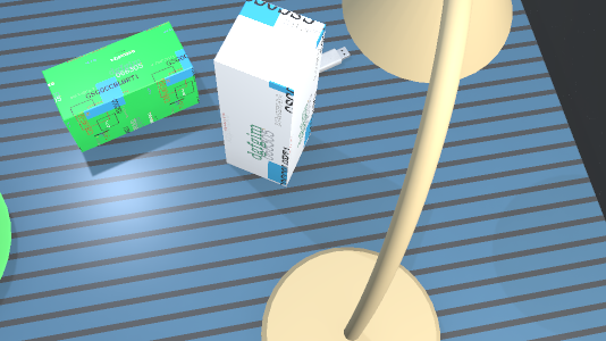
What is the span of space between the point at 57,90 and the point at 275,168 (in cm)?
22.1

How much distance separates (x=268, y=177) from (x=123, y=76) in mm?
174

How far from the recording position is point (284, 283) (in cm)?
63.5

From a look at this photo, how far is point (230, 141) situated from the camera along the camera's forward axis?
2.118ft

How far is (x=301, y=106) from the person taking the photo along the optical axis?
57.8 cm

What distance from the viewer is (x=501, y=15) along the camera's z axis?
0.461 metres

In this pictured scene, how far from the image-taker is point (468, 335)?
0.643 m

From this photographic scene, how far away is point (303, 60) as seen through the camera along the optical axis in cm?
52.2

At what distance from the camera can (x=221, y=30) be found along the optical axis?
0.763 metres

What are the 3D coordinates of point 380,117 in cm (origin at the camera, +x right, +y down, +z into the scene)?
(8.3, -5.7, 73.0)

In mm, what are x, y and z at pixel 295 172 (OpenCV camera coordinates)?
(-8, 2, 700)

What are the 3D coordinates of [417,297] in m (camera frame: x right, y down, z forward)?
(0.107, 0.119, 0.637)

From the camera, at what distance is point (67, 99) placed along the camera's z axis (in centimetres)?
63.8

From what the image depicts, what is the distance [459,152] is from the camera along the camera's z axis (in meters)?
0.718
